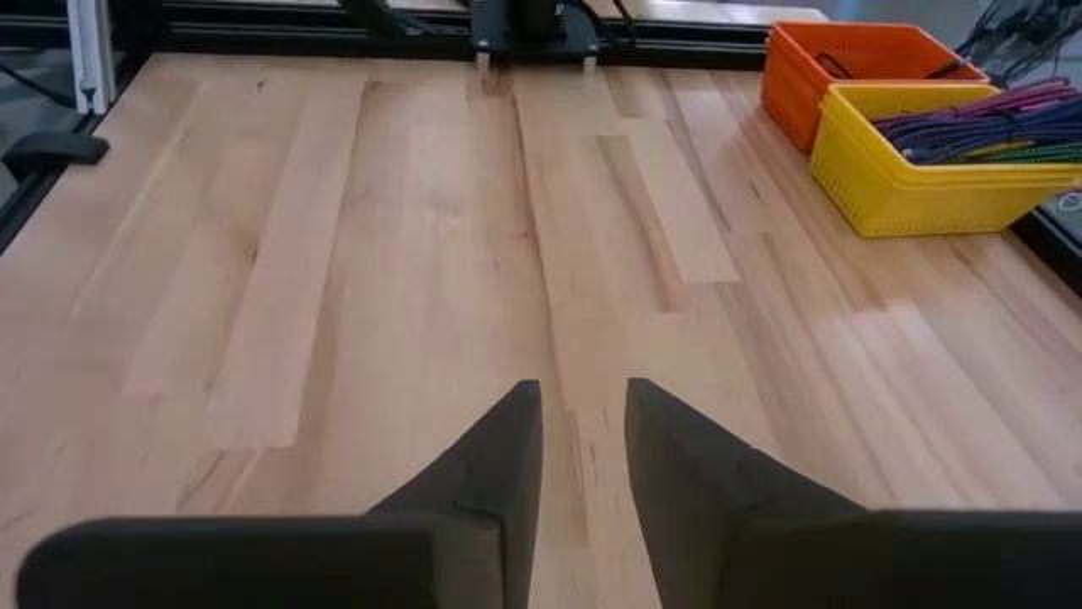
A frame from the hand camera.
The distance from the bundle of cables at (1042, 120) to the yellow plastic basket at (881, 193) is 0.125 m.
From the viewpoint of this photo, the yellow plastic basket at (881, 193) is 0.381 m away.
